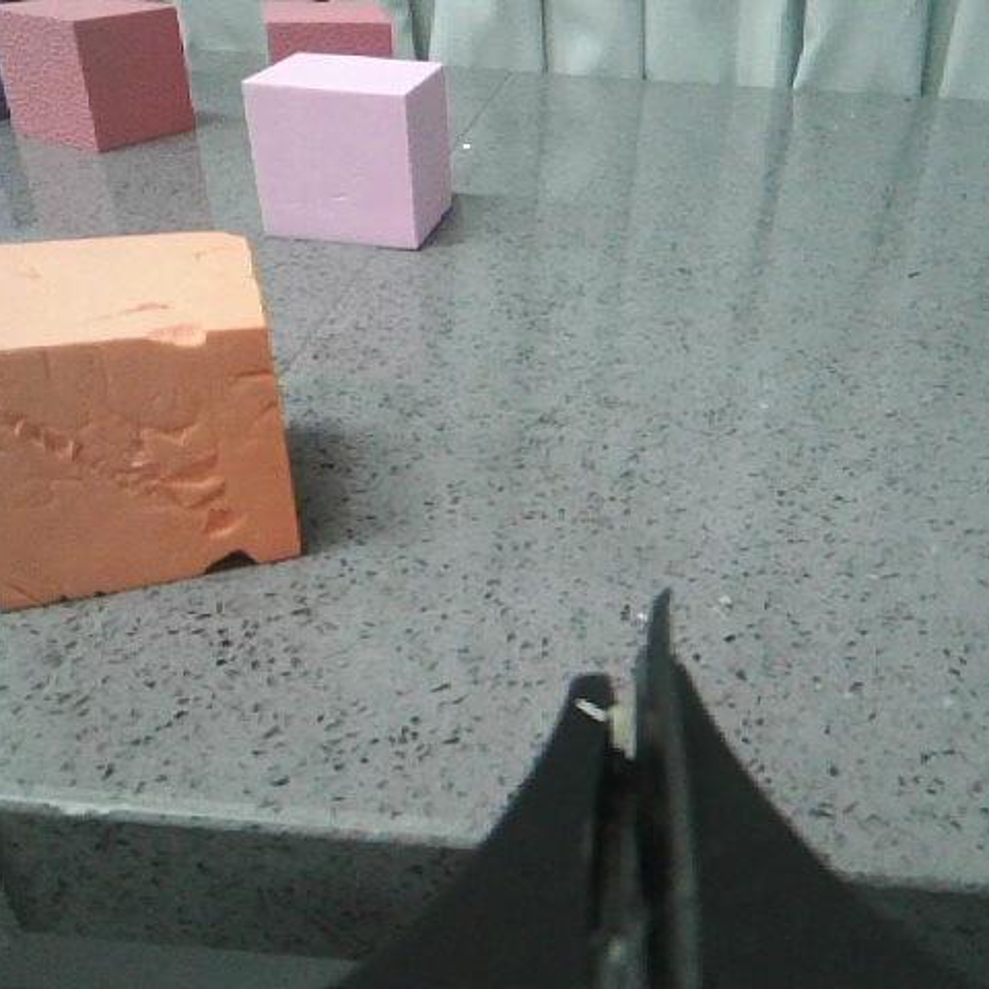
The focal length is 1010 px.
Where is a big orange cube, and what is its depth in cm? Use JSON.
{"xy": [122, 433], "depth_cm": 20.5}
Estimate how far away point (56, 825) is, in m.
0.18
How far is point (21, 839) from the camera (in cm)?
17.7
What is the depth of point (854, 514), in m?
0.26
